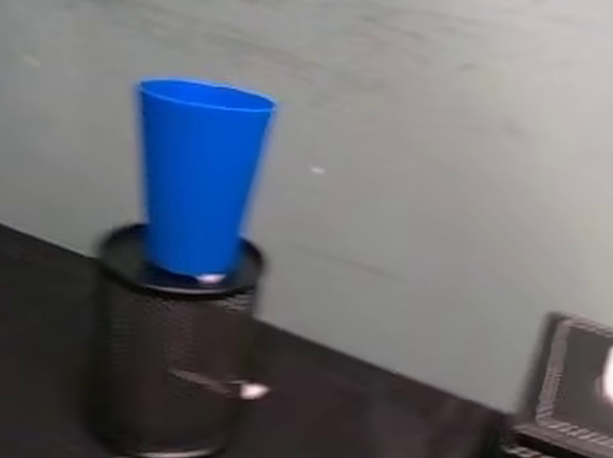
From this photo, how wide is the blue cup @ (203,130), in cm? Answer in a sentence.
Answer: For the blue cup @ (203,130), the width is 4.7 centimetres.
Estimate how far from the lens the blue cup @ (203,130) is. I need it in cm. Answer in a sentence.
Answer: The camera is separated from the blue cup @ (203,130) by 29.3 centimetres.
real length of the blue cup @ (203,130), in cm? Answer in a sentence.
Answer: Based on the photo, the length of the blue cup @ (203,130) is estimated at 9.5 centimetres.
